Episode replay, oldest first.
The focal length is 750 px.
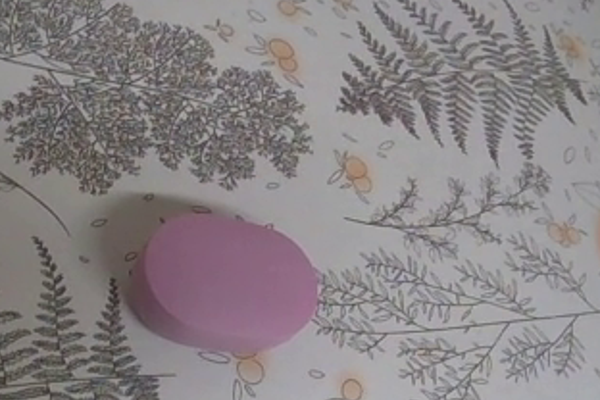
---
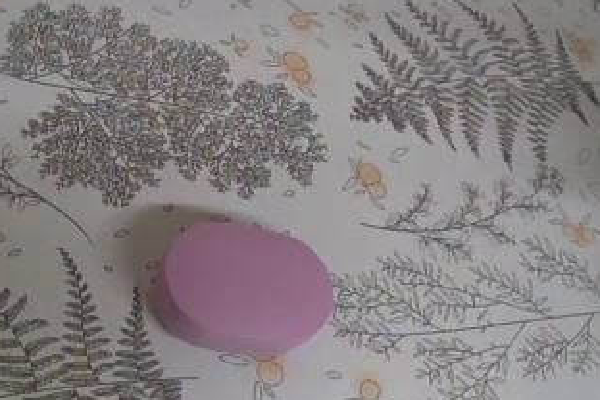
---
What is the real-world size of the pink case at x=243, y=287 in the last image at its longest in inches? 2.3
